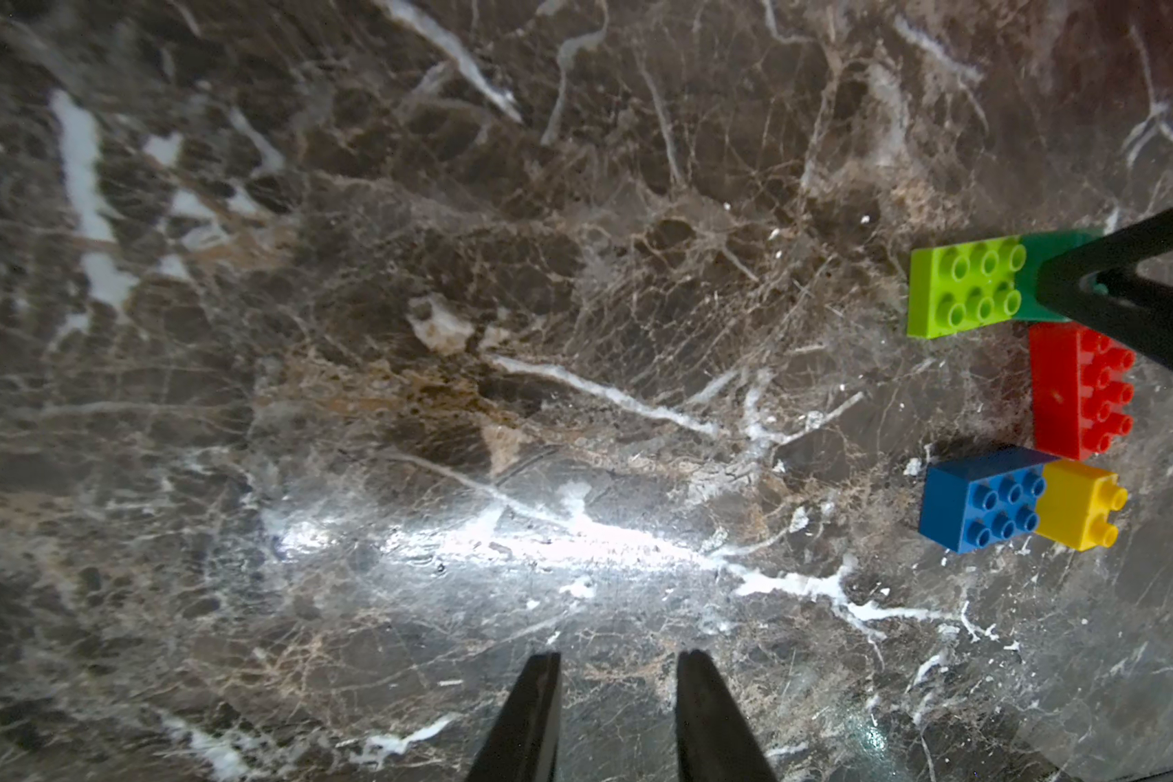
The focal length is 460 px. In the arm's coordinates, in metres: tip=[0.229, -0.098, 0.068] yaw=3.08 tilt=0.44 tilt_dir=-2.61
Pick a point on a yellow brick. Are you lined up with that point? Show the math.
Yellow brick: pixel (1083, 494)
Going straight down, the gripper lands at: (549, 535)
Error right in the image ~ 0.223 m
Error up in the image ~ -0.006 m (as if seen from straight overhead; perspective puts the point's pixel above the landing spot)
Image right, in the arm's axes = (cos(yaw), sin(yaw)) = (cos(3.08), sin(3.08)) = (-0.998, 0.062)
Image up, in the arm's axes = (-sin(yaw), cos(yaw)) = (-0.062, -0.998)
Move = error right * image right + error up * image up = 0.223 * (-0.998, 0.062) + (-0.006) * (-0.062, -0.998) = (-0.222, 0.020) m
New position = tip + move = (0.229, -0.098) + (-0.222, 0.020) = (0.007, -0.078) m
Length of the move = sqrt((-0.222)**2 + 0.020**2) = 0.223 m
Lined up (within 0.02 m)? 0.223 >= 0.02, so no
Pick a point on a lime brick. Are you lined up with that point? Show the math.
Lime brick: pixel (964, 296)
Going straight down, the gripper lands at: (549, 535)
Error right in the image ~ 0.165 m
Error up in the image ~ 0.070 m
Image right, in the arm's axes = (cos(yaw), sin(yaw)) = (cos(3.08), sin(3.08)) = (-0.998, 0.062)
Image up, in the arm's axes = (-sin(yaw), cos(yaw)) = (-0.062, -0.998)
Move = error right * image right + error up * image up = 0.165 * (-0.998, 0.062) + 0.070 * (-0.062, -0.998) = (-0.169, -0.060) m
New position = tip + move = (0.229, -0.098) + (-0.169, -0.060) = (0.060, -0.158) m
Length of the move = sqrt((-0.169)**2 + (-0.060)**2) = 0.179 m
Lined up (within 0.02 m)? 0.179 >= 0.02, so no
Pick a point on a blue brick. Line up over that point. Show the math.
Blue brick: pixel (982, 494)
Going straight down, the gripper lands at: (549, 535)
Error right in the image ~ 0.179 m
Error up in the image ~ -0.005 m (as if seen from straight overhead; perspective puts the point's pixel above the landing spot)
Image right, in the arm's axes = (cos(yaw), sin(yaw)) = (cos(3.08), sin(3.08)) = (-0.998, 0.062)
Image up, in the arm's axes = (-sin(yaw), cos(yaw)) = (-0.062, -0.998)
Move = error right * image right + error up * image up = 0.179 * (-0.998, 0.062) + (-0.005) * (-0.062, -0.998) = (-0.178, 0.016) m
New position = tip + move = (0.229, -0.098) + (-0.178, 0.016) = (0.051, -0.082) m
Length of the move = sqrt((-0.178)**2 + 0.016**2) = 0.179 m
Lined up to begin with (within 0.02 m)? 0.179 >= 0.02, so no
